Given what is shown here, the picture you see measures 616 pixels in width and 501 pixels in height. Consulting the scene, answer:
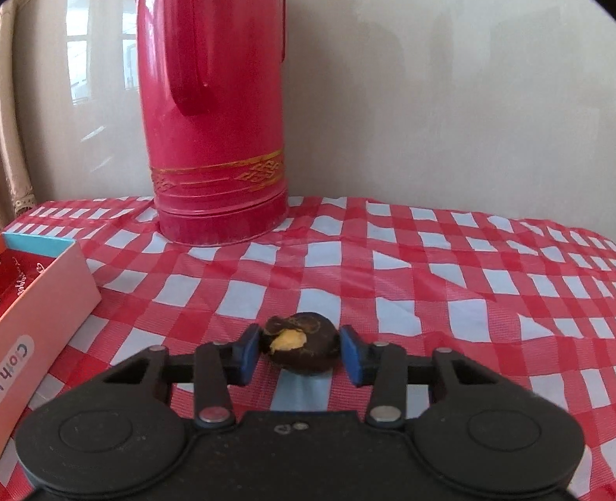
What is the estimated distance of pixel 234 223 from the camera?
0.266 metres

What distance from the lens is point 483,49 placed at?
0.251m

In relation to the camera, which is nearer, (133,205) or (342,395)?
(342,395)

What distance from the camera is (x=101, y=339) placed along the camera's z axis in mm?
164

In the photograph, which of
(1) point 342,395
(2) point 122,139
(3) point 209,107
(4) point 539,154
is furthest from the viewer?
(2) point 122,139

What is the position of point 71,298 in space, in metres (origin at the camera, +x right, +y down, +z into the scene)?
(-0.176, 0.034, 0.161)

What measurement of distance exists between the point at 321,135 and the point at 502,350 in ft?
1.021

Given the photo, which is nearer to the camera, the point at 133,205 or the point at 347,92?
the point at 347,92

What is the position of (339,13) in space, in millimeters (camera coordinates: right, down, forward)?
(40, -289, 264)

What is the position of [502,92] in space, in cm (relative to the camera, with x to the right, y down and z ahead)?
(25.5, -20.9, 27.5)

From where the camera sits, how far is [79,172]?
0.425m

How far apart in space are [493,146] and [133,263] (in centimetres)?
45.0

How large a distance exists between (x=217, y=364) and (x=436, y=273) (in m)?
0.205

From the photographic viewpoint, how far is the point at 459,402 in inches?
2.17

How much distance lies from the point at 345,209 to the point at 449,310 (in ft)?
0.585

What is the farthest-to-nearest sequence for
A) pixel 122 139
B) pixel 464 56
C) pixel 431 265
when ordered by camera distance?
pixel 122 139 > pixel 464 56 > pixel 431 265

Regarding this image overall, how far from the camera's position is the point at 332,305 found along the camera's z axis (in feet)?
0.658

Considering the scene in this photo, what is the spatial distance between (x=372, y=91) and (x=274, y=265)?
0.245m

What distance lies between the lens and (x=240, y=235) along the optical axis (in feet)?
0.901

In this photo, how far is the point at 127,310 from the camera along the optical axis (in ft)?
0.628

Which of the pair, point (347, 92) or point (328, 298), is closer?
point (328, 298)

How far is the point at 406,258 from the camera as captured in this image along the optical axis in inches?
9.74

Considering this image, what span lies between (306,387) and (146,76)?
28.0 centimetres
